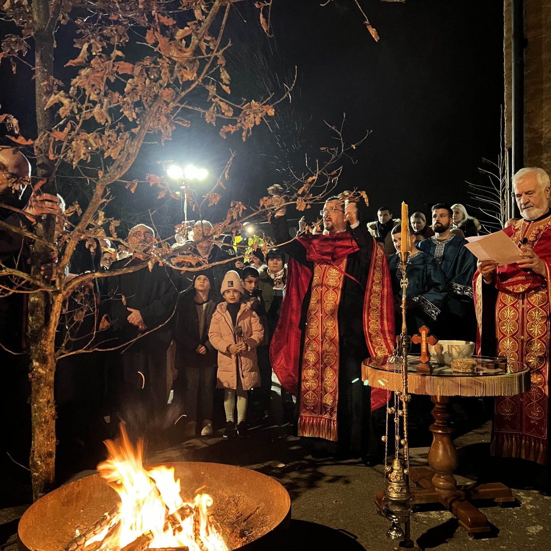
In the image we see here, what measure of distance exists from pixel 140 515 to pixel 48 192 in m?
1.86

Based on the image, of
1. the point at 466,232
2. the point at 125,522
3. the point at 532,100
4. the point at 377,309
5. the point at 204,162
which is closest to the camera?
the point at 125,522

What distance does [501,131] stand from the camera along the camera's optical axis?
10109mm

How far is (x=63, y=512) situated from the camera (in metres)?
2.88

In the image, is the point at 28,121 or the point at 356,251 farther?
the point at 28,121

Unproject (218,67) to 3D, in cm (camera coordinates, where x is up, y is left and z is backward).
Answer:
(115, 32, -288)

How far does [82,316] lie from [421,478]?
279 cm

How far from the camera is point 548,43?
601 cm

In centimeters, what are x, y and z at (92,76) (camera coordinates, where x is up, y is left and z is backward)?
(101, 92, -263)

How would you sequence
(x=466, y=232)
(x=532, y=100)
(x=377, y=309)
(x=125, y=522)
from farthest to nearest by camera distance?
1. (x=466, y=232)
2. (x=532, y=100)
3. (x=377, y=309)
4. (x=125, y=522)

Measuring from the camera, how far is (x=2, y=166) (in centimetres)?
276

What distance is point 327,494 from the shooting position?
3.99m

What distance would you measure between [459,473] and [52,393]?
3350 mm

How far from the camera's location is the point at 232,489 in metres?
3.14

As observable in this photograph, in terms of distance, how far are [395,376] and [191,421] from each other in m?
2.91

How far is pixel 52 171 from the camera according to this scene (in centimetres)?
302

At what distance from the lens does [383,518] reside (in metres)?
3.58

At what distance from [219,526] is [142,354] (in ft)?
9.09

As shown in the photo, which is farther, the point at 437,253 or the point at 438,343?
the point at 437,253

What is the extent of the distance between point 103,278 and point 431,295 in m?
3.62

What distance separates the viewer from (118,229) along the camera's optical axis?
50.4 feet

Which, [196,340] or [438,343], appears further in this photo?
[196,340]

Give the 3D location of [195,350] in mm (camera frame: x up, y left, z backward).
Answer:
(-807, 861, -5602)
